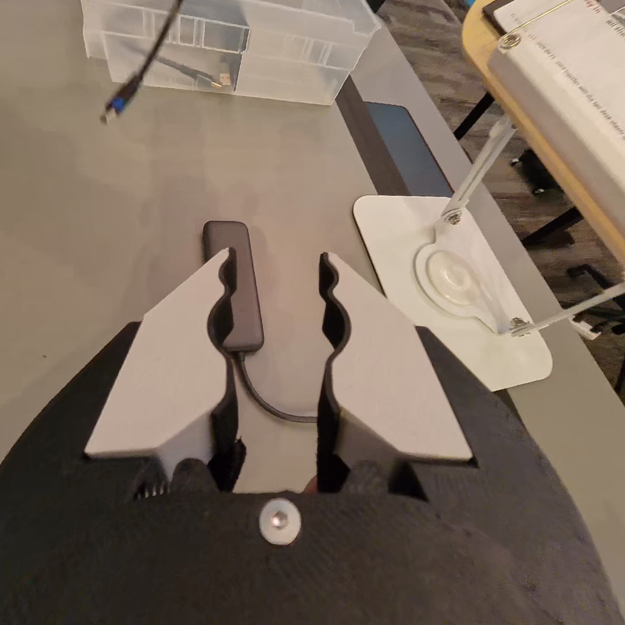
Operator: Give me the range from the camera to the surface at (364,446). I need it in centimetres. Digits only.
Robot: 7.1
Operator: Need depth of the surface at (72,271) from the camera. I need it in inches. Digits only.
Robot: 9.3
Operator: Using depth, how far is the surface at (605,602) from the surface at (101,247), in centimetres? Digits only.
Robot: 30.2
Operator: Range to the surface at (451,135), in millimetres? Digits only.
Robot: 510
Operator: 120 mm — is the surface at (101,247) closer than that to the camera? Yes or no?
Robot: No.
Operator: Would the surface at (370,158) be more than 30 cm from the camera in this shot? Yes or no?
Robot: Yes.
